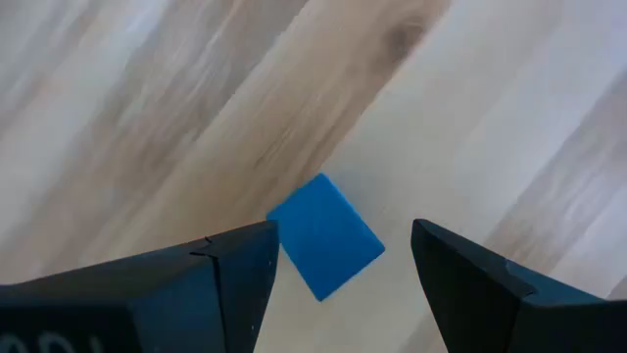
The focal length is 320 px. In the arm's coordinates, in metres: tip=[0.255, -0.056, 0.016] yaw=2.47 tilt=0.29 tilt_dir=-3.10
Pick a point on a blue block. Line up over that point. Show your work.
Blue block: at (331, 244)
Spot straight below the gripper: (340, 229)
Offset right in the image ≈ -0.003 m
Offset up in the image ≈ -0.006 m
Image right, in the arm's axes = (cos(yaw), sin(yaw)) = (cos(2.47), sin(2.47)) = (-0.783, 0.622)
Image up, in the arm's axes = (-sin(yaw), cos(yaw)) = (-0.622, -0.783)
Move = offset right × image right + offset up × image up = -0.003 × (-0.783, 0.622) + (-0.006) × (-0.622, -0.783) = (0.006, 0.003) m
Goal = tip + move = (0.255, -0.056) + (0.006, 0.003) = (0.261, -0.053) m
Distance to move = √(0.006² + 0.003²) = 0.007 m
Lined up already (within 0.02 m)? 0.007 < 0.02, so yes
